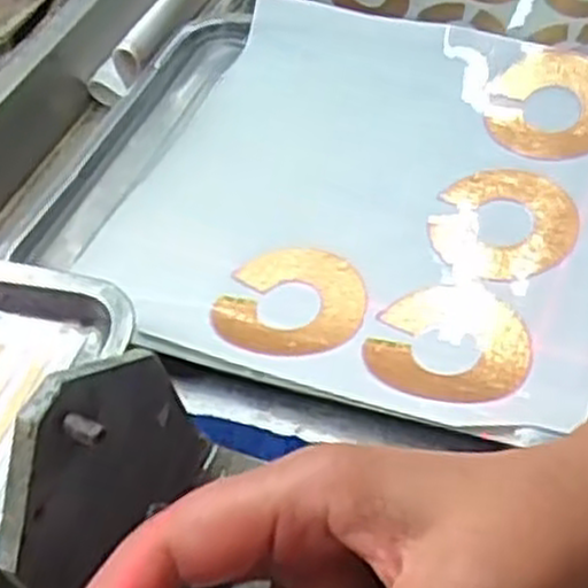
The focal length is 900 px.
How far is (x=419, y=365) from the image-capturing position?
0.457 meters

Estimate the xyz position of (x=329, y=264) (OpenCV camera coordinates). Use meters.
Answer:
(0.021, -0.017, 0.517)

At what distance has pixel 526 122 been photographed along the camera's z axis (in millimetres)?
555

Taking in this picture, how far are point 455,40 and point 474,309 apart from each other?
212 mm

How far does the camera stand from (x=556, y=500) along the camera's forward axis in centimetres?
22.5

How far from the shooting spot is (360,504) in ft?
0.733

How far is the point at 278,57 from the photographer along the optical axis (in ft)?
2.013

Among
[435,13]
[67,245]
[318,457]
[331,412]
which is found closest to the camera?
[318,457]

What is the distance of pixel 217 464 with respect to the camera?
447mm

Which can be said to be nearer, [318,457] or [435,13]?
[318,457]

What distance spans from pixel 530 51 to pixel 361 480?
421 mm

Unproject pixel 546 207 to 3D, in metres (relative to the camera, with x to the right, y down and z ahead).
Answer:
(0.145, -0.050, 0.507)

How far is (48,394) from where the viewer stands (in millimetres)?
337

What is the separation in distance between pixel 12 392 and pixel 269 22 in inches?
12.71

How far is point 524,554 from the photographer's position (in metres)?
0.207

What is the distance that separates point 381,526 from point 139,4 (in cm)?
55.5

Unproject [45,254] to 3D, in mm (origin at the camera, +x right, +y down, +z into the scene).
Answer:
(-147, -25, 550)

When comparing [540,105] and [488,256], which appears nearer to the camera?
[488,256]

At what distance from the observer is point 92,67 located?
68.2cm

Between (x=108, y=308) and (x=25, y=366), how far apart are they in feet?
0.156

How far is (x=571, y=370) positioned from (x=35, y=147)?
42.1 cm

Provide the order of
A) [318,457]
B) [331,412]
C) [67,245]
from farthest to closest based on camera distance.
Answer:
[67,245]
[331,412]
[318,457]

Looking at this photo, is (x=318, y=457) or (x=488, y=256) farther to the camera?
(x=488, y=256)
